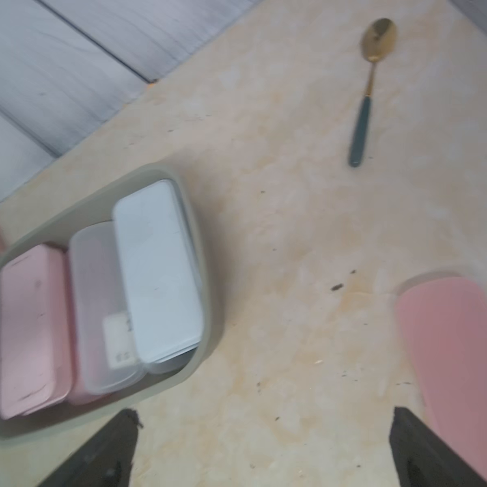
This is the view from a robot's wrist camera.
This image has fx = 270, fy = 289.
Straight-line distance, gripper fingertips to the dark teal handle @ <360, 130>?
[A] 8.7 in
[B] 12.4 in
[B]
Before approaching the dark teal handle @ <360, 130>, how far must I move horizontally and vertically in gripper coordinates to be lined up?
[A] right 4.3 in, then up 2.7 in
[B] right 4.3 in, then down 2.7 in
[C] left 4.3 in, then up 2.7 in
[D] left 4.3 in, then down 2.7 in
[A]
